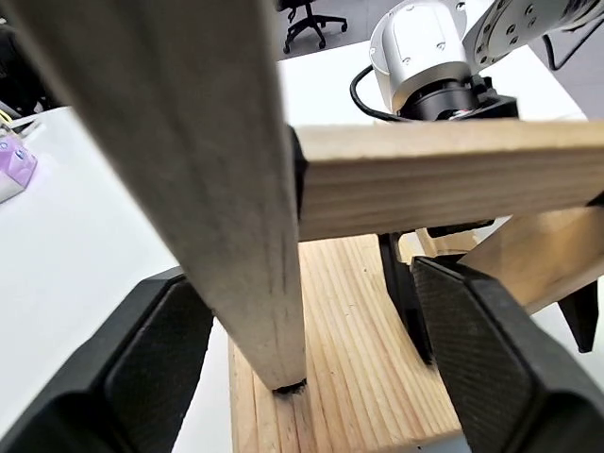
(1) Let me know the depth of pixel (468, 203). A rough figure will do.
Solution: 3in or so.
(2) Which is closest to the camera between pixel (396, 411) and pixel (372, 208)?
Solution: Pixel (372, 208).
(3) Estimate how far from the lens pixel (414, 107) is. A rough figure will do.
Solution: Close to 8in.
(4) Find the depth of pixel (247, 228). A rough figure will do.
Solution: That's 2in.
(5) Tell me the distance from the viewpoint to pixel (43, 231). A rough figure will do.
Solution: Estimated at 15in.
(6) How far is pixel (468, 203) to pixel (396, 411)? A rough figure will do.
Solution: My estimate is 5in.
(7) Tell me how far it is between pixel (550, 127) and pixel (414, 107). A rough figure will do.
Solution: About 6in.
